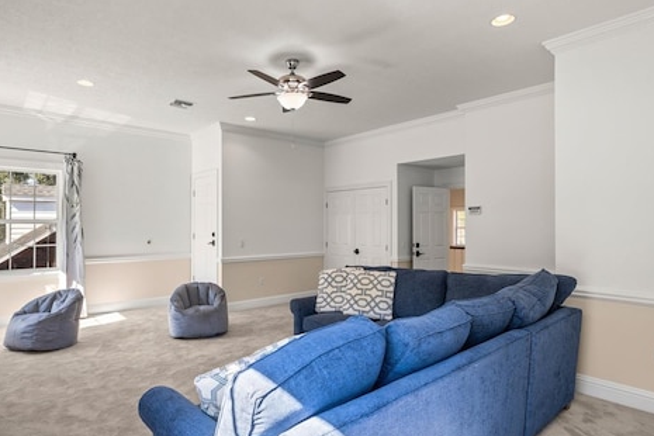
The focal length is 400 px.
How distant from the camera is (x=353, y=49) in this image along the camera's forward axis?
339 centimetres

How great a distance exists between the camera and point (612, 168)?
3.10m

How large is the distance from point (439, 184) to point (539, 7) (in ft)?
13.3

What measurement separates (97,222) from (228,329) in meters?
2.53

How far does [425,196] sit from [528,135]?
2024 millimetres

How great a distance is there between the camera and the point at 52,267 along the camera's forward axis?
516 cm

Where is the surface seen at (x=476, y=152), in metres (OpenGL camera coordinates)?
(1.74, 0.77, -4.89)

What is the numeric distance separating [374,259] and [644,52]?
13.3 feet

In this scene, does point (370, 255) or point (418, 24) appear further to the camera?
point (370, 255)

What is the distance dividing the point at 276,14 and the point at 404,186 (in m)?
3.77

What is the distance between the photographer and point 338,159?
22.4 feet

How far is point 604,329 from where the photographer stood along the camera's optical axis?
312 cm

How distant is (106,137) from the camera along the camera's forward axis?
5557 mm

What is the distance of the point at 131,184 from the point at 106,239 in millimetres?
881

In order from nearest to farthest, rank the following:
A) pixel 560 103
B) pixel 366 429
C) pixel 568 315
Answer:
pixel 366 429 < pixel 568 315 < pixel 560 103

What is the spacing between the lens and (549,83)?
4311mm

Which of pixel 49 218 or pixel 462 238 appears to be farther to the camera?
pixel 462 238

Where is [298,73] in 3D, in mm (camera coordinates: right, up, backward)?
(-279, 1363, -3825)

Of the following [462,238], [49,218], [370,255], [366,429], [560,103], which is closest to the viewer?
[366,429]

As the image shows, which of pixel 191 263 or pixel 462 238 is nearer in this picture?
pixel 191 263

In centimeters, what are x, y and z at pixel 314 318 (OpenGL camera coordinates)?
(-12, -88, -348)

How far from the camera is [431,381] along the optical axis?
1.48 meters

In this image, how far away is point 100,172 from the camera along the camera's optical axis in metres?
5.50
